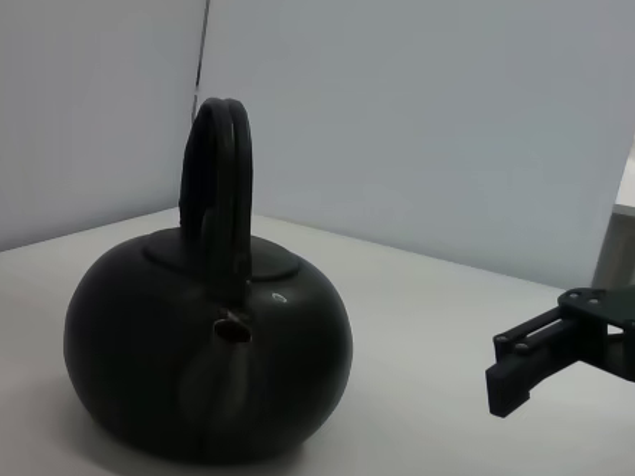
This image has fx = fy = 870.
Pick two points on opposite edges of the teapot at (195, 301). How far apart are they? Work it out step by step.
Real size ≈ 11.3 cm
Edges: (68, 366), (291, 253)
Size in pixels = sqrt((291 - 68)^2 + (366 - 253)^2) = 250 px
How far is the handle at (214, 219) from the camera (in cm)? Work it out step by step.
Real size ≈ 8.4 cm
Edges: (213, 295), (218, 99)
Size in pixels = sqrt((218 - 213)^2 + (295 - 99)^2) = 196 px
Distance from the camera = focal length * real size / size in pixels = 870 * 8.4 / 196 = 37.3 cm
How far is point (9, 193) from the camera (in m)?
0.660
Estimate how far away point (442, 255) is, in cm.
81.1
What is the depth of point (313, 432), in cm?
39.9
